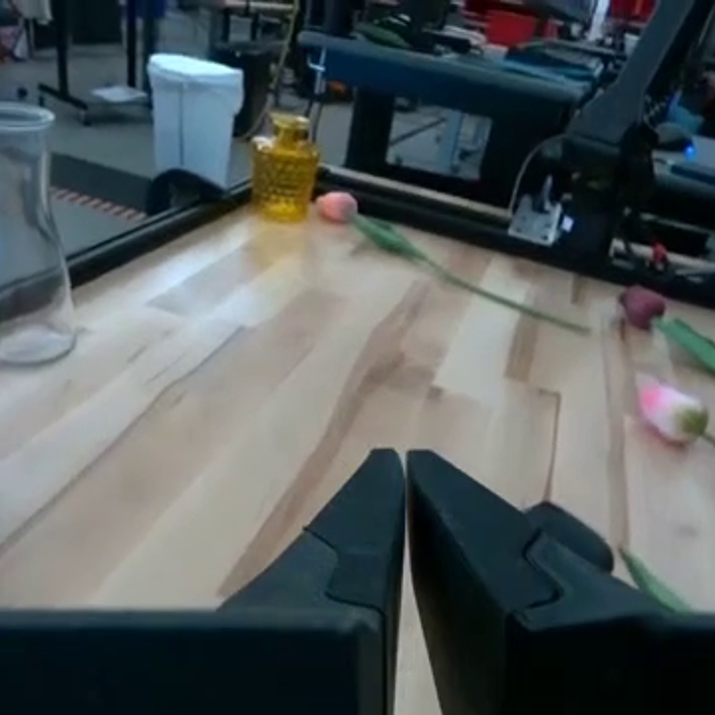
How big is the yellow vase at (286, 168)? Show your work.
Actual size ≈ 10.4 cm
Edges: (286, 116), (286, 219)
Size in the image = 219 − 116 = 103 px
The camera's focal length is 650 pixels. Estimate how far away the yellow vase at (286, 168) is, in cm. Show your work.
Distance from the camera = focal length × actual size ÷ size in the image = 650 × 10.4 ÷ 103 = 65.6 cm
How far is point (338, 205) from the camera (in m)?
0.70
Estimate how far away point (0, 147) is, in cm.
32.4
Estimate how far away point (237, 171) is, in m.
3.79
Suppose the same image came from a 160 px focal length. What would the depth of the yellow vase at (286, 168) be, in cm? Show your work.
Distance from the camera = focal length × actual size ÷ size in the image = 160 × 10.4 ÷ 103 = 16.2 cm
